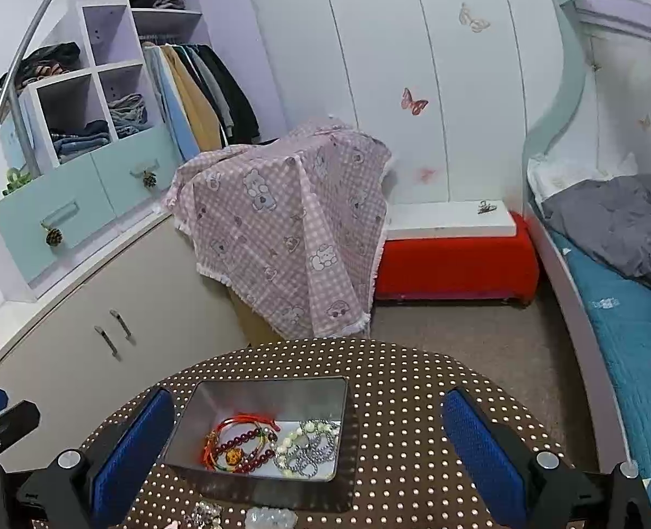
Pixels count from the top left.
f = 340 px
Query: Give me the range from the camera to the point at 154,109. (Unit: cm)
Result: about 105.6 centimeters
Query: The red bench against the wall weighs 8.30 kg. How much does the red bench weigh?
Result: The red bench weighs 8.30 kg.
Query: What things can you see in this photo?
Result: Tray of bracelets, dotted round table, pink patterned blanket, red bench, bed, drawers, hanging clothes
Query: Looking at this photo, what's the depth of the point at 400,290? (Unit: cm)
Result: about 144.7 centimeters
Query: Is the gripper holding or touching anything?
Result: No, the gripper's jaws are open with nothing held between them.
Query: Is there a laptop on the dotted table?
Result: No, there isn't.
